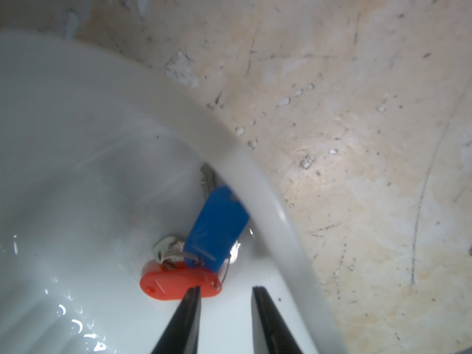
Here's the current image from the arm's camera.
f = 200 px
Input: If the photo were a map with north at the top, would the red tag near (x=165, y=285) be north of the blue-tagged key near (x=223, y=217)?
Output: no
Input: Measuring in pixels up from the bottom edge of the photo, is the red tag near (x=165, y=285) at a lesser height than the blue-tagged key near (x=223, y=217)?
Output: yes
